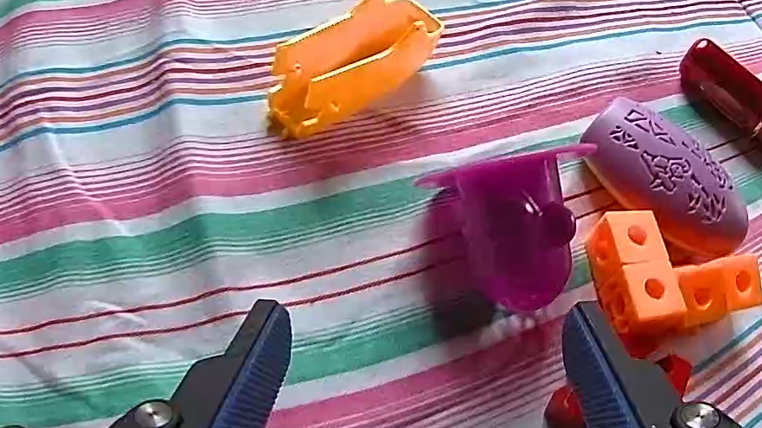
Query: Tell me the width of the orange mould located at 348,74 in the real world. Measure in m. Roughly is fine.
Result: 0.03 metres
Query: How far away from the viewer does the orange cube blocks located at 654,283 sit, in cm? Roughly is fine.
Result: 16 centimetres
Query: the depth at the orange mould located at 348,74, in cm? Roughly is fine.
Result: 17 centimetres
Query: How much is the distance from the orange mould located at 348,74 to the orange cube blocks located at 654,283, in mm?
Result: 121 millimetres
